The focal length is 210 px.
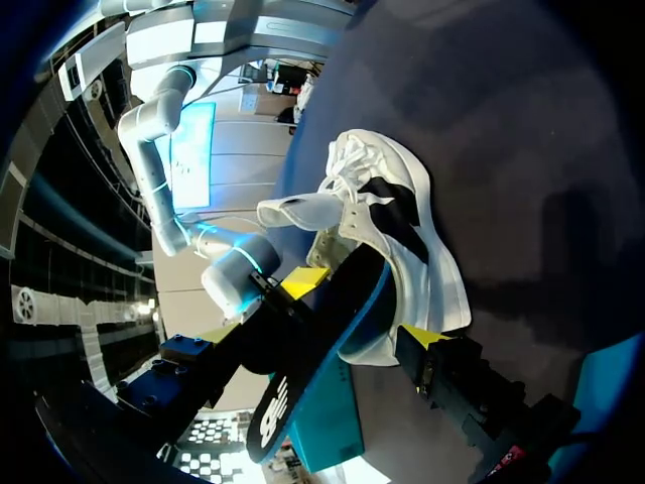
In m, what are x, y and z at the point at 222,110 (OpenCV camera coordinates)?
(-1.439, -1.996, 2.401)

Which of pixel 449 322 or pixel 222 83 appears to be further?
pixel 222 83

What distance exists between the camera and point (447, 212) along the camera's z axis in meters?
0.19

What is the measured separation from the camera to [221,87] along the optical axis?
6.753 ft

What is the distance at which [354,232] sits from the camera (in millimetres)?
162

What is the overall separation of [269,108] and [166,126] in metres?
2.81

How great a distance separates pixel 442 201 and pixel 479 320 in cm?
12.5

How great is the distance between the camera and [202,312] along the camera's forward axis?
1.98 m

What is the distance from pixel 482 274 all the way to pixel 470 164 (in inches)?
4.03

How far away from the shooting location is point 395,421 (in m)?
0.25

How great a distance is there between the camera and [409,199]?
0.19 metres

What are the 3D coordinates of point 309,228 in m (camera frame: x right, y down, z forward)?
(-0.008, -0.014, 0.164)

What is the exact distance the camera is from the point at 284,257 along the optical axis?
32.46 inches

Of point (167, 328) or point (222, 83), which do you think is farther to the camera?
point (222, 83)

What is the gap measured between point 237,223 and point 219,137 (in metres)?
1.24

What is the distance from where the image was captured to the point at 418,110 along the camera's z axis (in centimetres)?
19.5

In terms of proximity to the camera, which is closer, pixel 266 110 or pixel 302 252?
pixel 302 252
